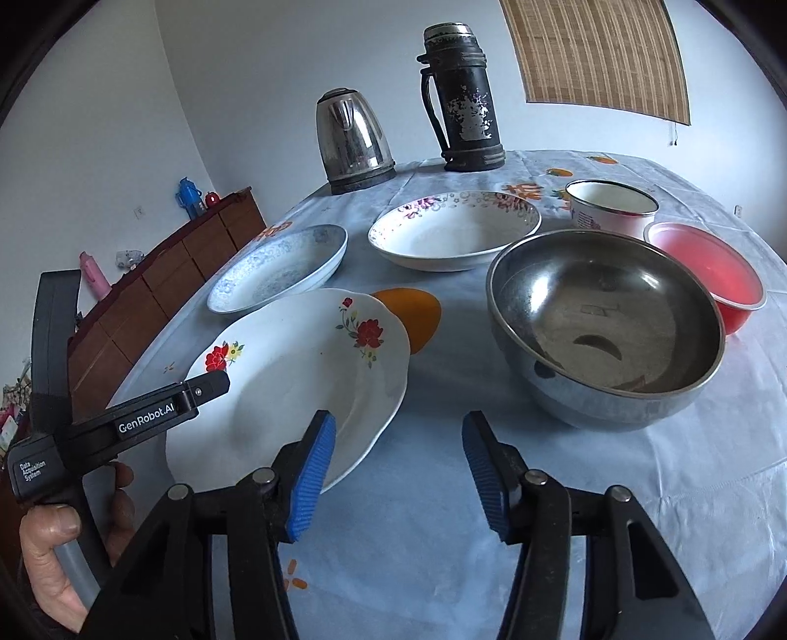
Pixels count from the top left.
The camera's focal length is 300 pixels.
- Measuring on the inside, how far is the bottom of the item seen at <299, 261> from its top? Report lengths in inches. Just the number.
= 1.1
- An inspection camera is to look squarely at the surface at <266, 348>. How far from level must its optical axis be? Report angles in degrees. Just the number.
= 55
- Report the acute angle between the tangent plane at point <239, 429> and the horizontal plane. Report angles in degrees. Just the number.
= 3
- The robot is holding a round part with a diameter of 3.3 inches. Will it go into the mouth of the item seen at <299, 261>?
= yes
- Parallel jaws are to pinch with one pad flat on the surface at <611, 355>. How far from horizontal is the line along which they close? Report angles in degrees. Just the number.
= 71
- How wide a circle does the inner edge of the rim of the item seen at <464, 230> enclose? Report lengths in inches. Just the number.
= 6.7
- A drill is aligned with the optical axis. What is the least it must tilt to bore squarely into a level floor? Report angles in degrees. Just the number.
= 53
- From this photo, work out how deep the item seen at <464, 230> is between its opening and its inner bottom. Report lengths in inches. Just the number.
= 1.2
